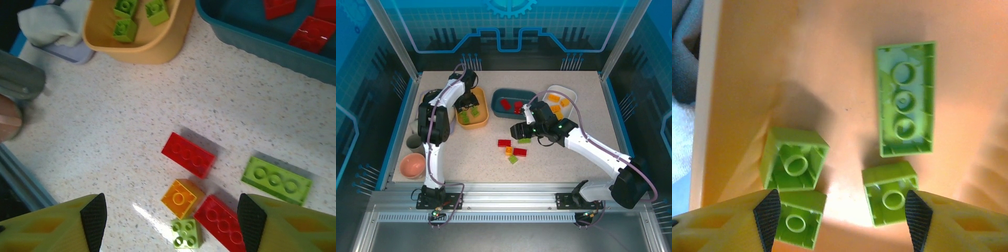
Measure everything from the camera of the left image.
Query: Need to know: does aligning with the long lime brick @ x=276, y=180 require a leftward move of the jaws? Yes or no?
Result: no
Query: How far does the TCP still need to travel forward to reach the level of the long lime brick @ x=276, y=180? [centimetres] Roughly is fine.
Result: 10 cm
